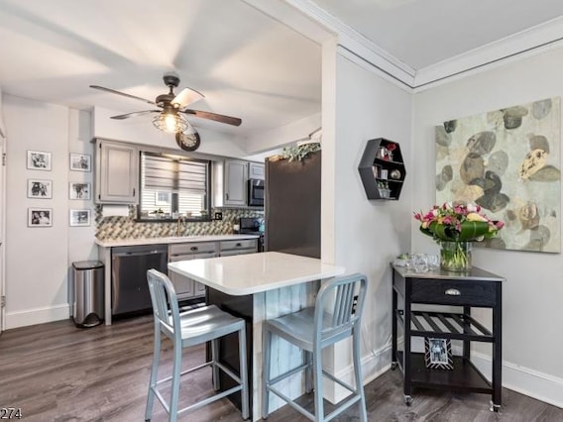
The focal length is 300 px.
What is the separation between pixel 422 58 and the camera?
8.02 ft

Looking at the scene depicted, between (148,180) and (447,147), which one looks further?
(148,180)

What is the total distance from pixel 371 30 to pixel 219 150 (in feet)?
10.2

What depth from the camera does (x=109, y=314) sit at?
3470 mm

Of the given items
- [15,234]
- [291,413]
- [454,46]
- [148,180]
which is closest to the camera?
[291,413]

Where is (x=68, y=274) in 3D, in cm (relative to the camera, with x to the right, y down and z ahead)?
(-256, 77, 368)

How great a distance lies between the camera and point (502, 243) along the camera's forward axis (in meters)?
2.21

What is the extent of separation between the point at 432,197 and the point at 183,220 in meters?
3.50

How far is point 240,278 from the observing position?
163 centimetres

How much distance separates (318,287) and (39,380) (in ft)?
7.26

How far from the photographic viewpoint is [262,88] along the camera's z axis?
3.13 meters

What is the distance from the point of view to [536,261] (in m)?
2.08

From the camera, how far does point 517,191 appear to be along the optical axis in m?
2.15

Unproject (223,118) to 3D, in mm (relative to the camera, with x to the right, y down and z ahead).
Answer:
(-571, -913, 2987)

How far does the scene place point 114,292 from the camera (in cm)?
350

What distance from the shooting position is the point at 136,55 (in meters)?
2.48

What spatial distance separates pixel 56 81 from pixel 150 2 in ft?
5.79

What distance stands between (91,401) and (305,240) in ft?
6.00

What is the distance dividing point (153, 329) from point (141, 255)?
2.91 ft

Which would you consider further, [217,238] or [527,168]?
[217,238]

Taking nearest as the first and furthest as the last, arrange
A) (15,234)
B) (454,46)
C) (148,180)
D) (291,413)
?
1. (291,413)
2. (454,46)
3. (15,234)
4. (148,180)

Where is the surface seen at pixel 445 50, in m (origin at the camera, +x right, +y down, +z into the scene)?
(1.26, -1.24, 2.31)

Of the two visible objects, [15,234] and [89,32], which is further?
[15,234]
